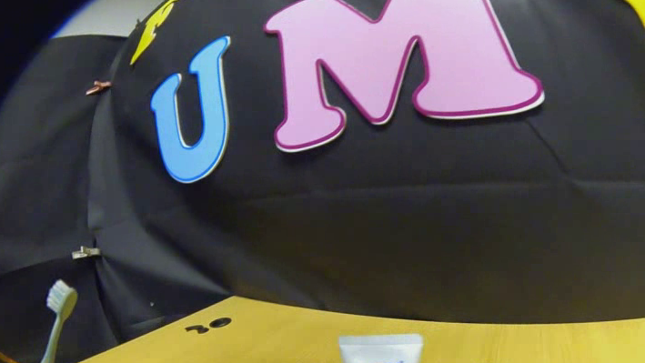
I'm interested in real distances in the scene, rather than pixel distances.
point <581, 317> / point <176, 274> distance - 961 mm.
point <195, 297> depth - 745 mm.
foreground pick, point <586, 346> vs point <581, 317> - Point <586, 346>.
